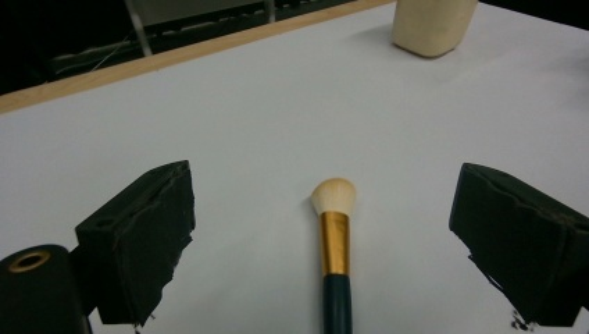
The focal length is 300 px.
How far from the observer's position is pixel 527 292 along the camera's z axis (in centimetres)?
6.9

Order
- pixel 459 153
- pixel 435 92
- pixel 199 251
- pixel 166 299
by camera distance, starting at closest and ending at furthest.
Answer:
pixel 166 299 → pixel 199 251 → pixel 459 153 → pixel 435 92

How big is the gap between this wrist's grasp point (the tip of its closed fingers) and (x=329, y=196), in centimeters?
10.9

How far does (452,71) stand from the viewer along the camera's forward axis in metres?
0.398

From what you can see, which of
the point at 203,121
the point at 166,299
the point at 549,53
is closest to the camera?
the point at 166,299

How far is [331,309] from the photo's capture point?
0.171 meters

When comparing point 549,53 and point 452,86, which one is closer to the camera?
point 452,86

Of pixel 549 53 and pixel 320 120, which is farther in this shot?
pixel 549 53

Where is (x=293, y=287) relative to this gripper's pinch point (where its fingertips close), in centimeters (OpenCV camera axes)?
(-1.0, 7.0, 8.1)

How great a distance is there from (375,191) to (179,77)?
0.292 meters

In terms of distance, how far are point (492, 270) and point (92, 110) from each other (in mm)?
393

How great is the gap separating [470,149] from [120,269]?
30.6 centimetres

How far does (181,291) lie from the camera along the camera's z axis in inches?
7.56

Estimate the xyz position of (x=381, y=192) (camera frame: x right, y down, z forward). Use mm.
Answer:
(72, 21, 250)

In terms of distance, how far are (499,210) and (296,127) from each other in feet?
0.812

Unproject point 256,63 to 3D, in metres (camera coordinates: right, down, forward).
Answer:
(-0.053, -0.144, 0.417)

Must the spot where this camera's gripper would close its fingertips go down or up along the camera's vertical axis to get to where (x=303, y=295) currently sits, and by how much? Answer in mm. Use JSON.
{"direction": "down", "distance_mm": 74}

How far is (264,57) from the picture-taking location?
428mm

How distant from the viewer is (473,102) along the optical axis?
0.344 metres

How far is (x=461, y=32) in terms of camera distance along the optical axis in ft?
1.361

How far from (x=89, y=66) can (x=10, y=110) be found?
1.757m

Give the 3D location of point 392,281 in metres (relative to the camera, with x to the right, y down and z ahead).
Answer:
(0.064, 0.075, 0.196)

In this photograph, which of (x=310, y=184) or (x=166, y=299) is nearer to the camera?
(x=166, y=299)

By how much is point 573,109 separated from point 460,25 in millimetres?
167

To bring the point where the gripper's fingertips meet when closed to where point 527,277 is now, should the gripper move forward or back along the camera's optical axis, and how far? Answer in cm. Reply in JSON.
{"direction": "back", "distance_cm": 4.4}

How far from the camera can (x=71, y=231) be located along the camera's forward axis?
224 mm

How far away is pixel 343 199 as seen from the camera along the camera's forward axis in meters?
0.221
